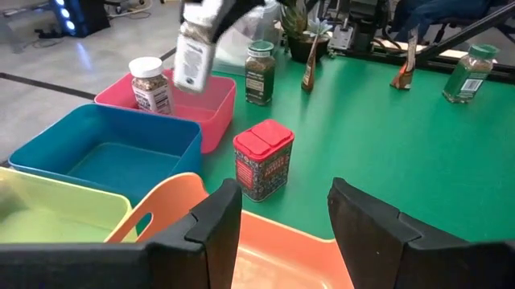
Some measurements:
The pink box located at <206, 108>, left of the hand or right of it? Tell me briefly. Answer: That's left.
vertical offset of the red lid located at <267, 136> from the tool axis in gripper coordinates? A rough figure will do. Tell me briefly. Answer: Shift 0.04 m down.
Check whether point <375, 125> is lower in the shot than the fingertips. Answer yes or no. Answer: No.
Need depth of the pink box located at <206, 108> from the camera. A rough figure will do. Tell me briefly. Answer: That's 0.51 m.
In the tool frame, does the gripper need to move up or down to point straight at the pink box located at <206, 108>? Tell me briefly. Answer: Move down.
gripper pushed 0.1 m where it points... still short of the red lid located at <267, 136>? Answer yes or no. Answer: yes
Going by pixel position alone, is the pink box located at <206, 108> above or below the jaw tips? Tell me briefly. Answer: In the picture, the pink box located at <206, 108> is above the jaw tips.
